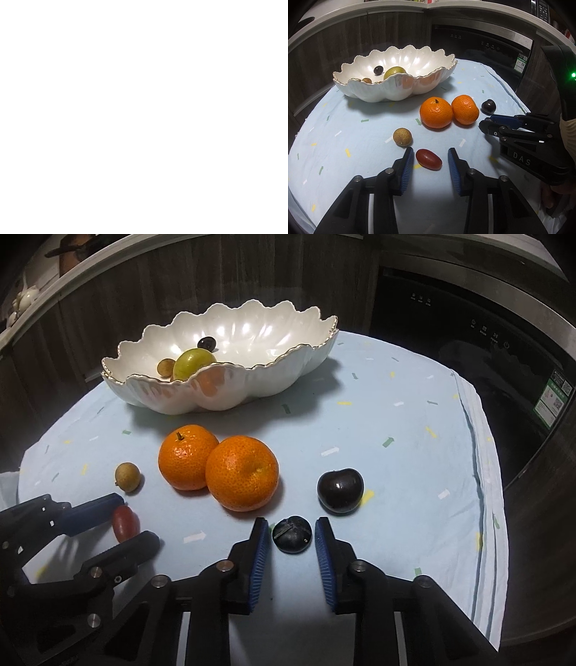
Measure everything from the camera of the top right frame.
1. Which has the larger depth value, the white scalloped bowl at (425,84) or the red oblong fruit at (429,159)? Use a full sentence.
From the camera's viewpoint, the farther of the white scalloped bowl at (425,84) and the red oblong fruit at (429,159) is the white scalloped bowl.
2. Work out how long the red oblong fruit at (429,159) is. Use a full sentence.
The span of the red oblong fruit at (429,159) along its longest direction is 3.2cm.
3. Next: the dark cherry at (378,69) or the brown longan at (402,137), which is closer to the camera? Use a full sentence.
From the camera's viewpoint, the closer of the dark cherry at (378,69) and the brown longan at (402,137) is the brown longan.
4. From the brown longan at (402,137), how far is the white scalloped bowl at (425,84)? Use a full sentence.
distance from the brown longan at (402,137) to the white scalloped bowl at (425,84) is roughly 8.5cm
